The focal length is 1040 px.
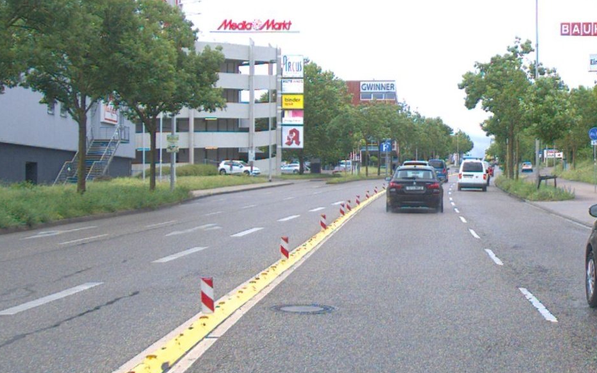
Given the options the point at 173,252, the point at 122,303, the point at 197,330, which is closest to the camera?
the point at 197,330

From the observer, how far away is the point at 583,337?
9163 mm

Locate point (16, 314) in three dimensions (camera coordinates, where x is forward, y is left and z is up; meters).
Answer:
(11.49, 2.98, -1.30)

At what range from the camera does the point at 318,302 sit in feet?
38.6

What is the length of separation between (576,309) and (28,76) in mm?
30615

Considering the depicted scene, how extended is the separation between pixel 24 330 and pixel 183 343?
2.37m

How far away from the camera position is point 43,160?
73.7 meters

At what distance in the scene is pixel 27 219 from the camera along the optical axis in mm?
28468

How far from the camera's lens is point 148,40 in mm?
40068

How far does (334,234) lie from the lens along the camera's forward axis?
75.7ft

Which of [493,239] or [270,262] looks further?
[493,239]

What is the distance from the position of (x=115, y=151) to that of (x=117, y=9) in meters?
44.4

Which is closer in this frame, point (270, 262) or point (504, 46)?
point (270, 262)

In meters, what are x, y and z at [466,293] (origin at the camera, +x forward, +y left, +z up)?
(12.47, -2.03, -1.23)

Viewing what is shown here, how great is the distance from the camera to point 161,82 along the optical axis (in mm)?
37761

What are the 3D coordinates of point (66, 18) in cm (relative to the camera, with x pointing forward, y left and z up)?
(3000, 647, 450)

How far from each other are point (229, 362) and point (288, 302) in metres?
3.47

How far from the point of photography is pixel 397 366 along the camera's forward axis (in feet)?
25.8

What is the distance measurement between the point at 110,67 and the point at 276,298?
2797 centimetres

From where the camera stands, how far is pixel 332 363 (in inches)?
322

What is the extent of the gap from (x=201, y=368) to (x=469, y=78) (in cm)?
6873

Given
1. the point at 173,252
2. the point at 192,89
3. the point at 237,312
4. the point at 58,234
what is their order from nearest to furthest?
1. the point at 237,312
2. the point at 173,252
3. the point at 58,234
4. the point at 192,89
